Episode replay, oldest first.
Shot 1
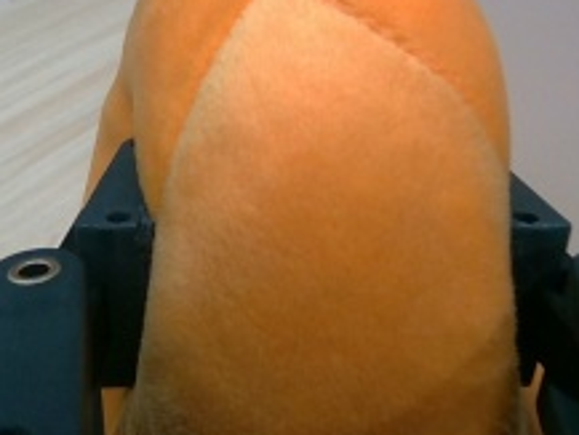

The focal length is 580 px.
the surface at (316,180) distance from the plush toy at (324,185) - 0.001 m
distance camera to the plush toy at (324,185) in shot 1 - 0.069 m
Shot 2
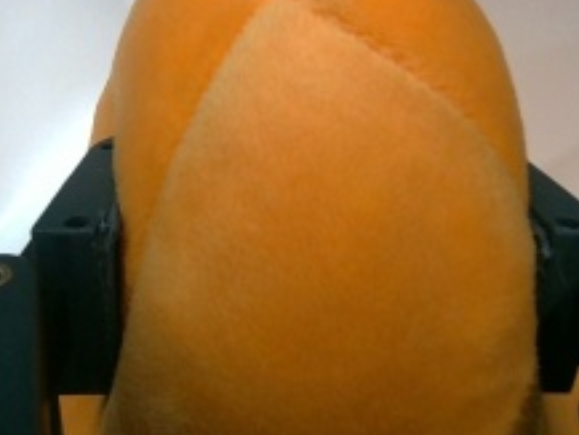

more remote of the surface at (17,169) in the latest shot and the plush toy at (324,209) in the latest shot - the surface at (17,169) in the latest shot
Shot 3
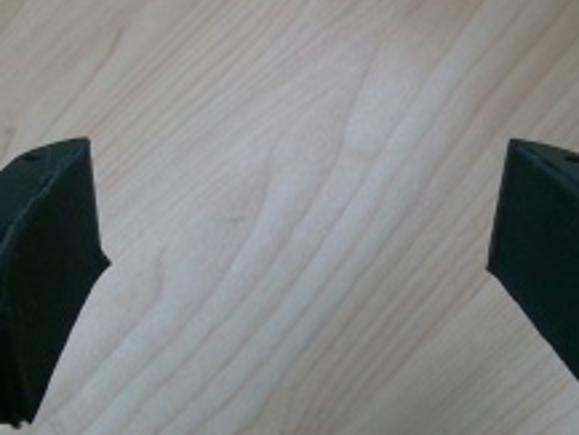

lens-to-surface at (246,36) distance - 0.232 m
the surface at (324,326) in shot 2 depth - 0.071 m
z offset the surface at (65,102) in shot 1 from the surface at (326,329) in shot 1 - 0.275 m
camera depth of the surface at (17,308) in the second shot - 0.069 m
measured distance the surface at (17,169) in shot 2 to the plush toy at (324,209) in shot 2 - 0.246 m
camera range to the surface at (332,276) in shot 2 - 0.070 m
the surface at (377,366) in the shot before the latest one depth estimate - 0.072 m
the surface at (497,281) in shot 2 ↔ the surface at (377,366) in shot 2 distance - 0.019 m
